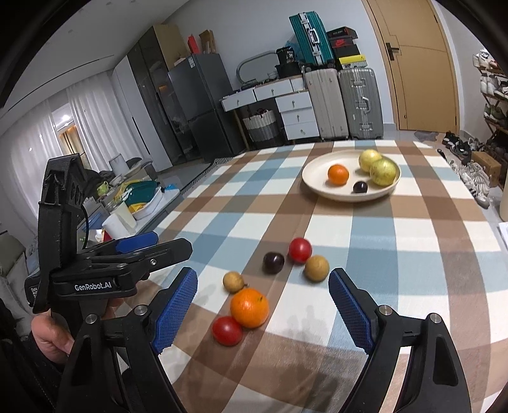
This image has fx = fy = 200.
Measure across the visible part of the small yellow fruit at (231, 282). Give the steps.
Actual size ≈ 2.4 cm
Opposite edges: (224, 286), (242, 277)
Apparent size = sqrt((242 - 224)^2 + (286 - 277)^2) = 20 px
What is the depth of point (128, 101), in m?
2.21
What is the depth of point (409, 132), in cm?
155.6
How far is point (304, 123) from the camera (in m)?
1.71
